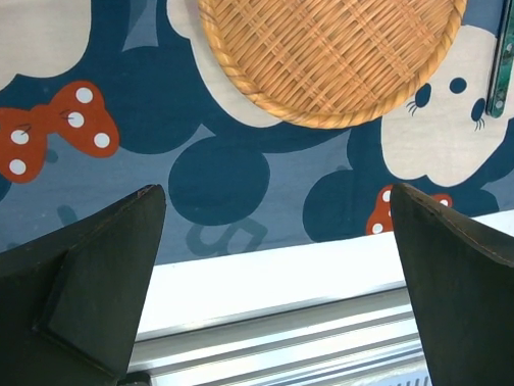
Q1. Tell the distance of the fingers tips to the green handle. Report lengths in m. Leave out the unit.
A1. 0.252

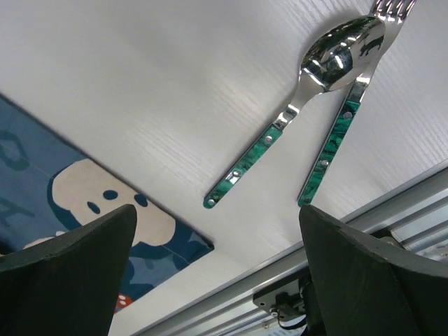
Q2. Tell the distance of the fingers tips to the spoon. Report lengths in m. Leave out the unit.
A2. 0.129

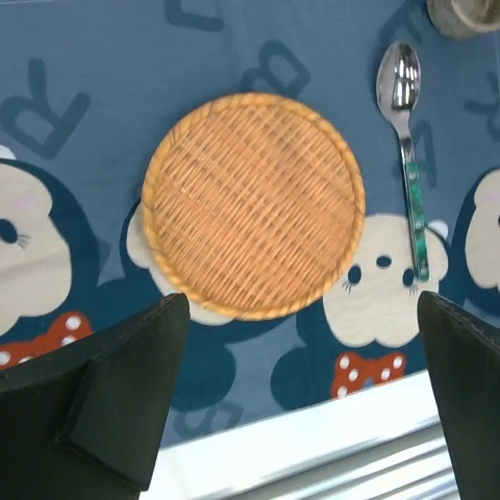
Q3. Tell the distance of the fingers tips to the speckled cup. Report lengths in m. Leave out the unit.
A3. 0.301

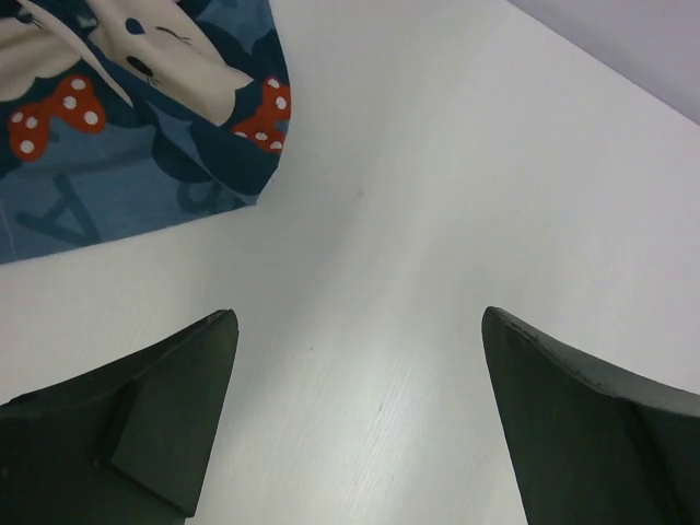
Q4. Tell the distance of the fingers tips to the cloth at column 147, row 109. Report lengths in m. Leave out the unit.
A4. 0.270

